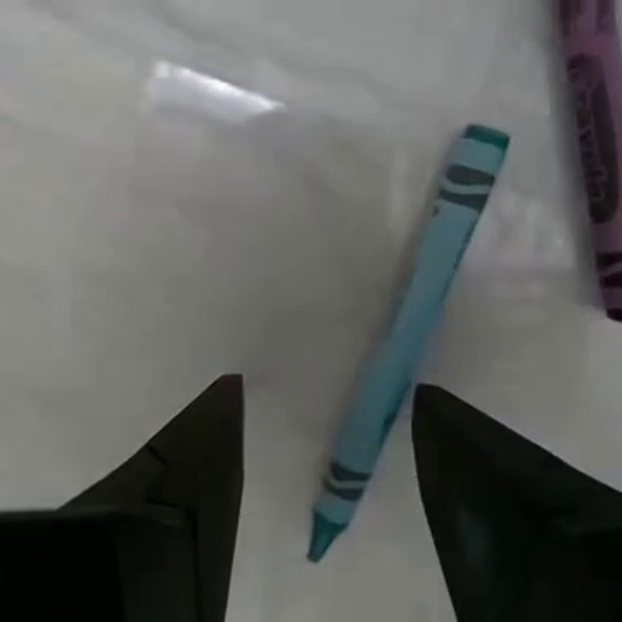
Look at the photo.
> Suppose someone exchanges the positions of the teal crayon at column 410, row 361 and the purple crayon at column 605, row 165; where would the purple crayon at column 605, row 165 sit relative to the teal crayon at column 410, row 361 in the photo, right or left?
Left.
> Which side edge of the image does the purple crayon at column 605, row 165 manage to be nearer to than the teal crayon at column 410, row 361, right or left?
Right.
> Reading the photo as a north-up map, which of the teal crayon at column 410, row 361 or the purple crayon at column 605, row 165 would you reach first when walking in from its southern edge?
The teal crayon.
